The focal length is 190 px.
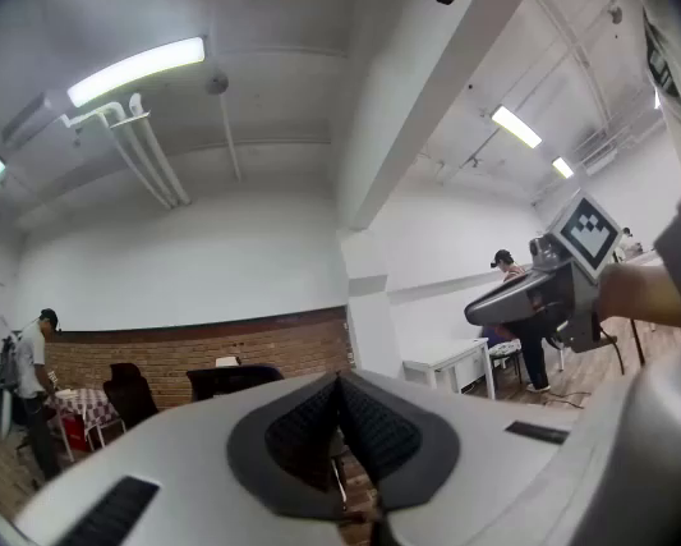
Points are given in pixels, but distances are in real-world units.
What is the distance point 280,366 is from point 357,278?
1.036m

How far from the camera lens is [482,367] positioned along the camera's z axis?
203.8 cm

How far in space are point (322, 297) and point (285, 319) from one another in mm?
399

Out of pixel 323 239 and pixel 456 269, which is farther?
pixel 456 269

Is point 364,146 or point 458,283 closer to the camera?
point 364,146

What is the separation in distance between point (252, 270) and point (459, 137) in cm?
272.2

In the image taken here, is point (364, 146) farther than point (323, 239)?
No

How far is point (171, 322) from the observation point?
4.228 ft

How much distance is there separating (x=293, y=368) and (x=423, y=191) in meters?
2.738

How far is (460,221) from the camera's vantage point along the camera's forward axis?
2.539 m

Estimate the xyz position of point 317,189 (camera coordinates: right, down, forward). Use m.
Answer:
(-0.253, -0.948, 2.085)

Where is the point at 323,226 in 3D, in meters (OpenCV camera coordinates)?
(-0.168, -0.477, 1.952)

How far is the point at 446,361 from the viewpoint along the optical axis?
1335 mm

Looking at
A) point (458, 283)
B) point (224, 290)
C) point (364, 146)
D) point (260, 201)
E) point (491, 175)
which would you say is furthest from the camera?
point (491, 175)

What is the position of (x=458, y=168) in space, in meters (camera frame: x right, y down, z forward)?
(1.670, -1.480, 2.328)

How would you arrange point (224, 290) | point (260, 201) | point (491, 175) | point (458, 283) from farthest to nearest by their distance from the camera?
point (491, 175)
point (458, 283)
point (260, 201)
point (224, 290)

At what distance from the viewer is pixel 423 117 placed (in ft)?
2.687

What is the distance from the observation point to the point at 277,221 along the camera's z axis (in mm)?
1835

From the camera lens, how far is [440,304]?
2.031m

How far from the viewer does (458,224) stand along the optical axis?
250.4 centimetres

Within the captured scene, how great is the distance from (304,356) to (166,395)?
1359 millimetres

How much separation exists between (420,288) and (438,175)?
1721mm

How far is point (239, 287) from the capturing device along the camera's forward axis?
61.12 inches
